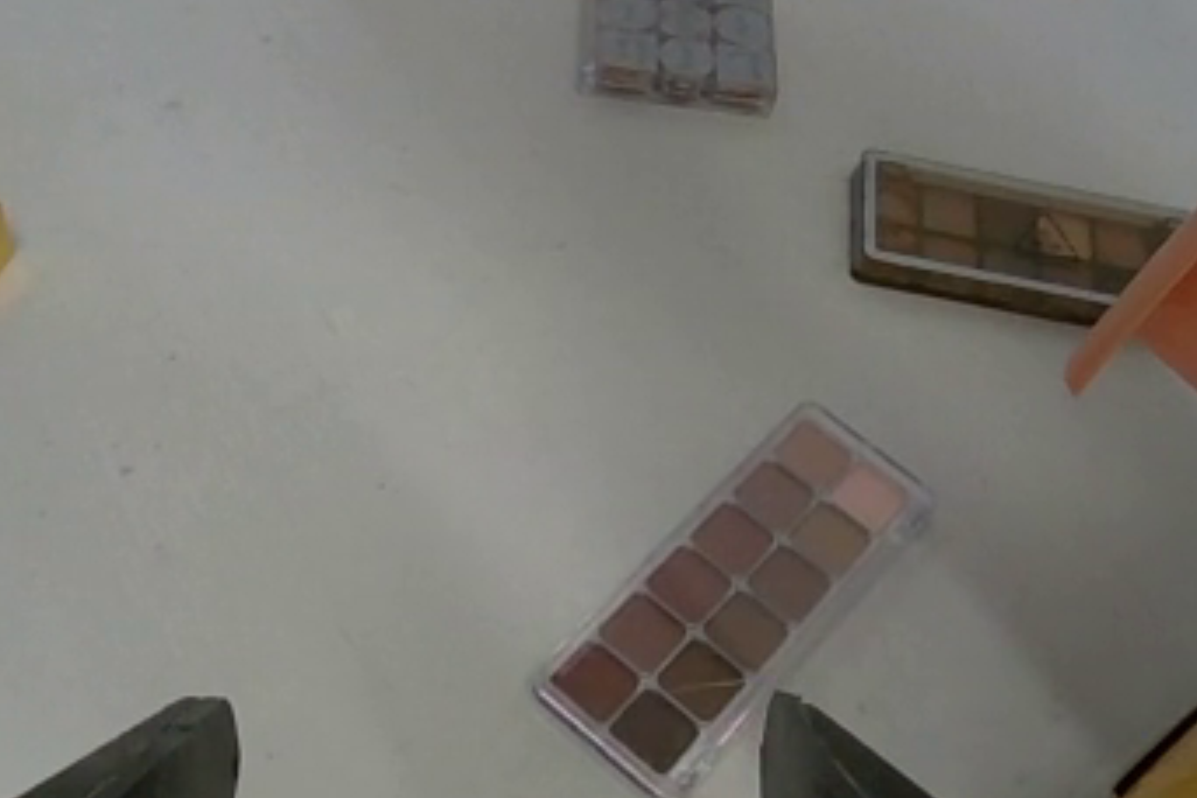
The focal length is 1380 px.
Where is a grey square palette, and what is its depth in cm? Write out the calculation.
Pixel: (684, 29)
Opposite edges: (578, 19), (776, 44)
Span in pixels = sqrt((776 - 578)^2 + (44 - 19)^2) = 200 px
Physical span ≈ 7.2 cm
Depth = focal length * physical span / span in pixels = 1380 * 7.2 / 200 = 49.7 cm
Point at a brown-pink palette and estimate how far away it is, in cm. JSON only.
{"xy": [736, 603], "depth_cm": 38.9}
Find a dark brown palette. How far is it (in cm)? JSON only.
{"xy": [1016, 239], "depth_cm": 46.9}
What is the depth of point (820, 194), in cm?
47.5
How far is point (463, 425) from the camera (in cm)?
41.1
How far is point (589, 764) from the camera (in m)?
0.364
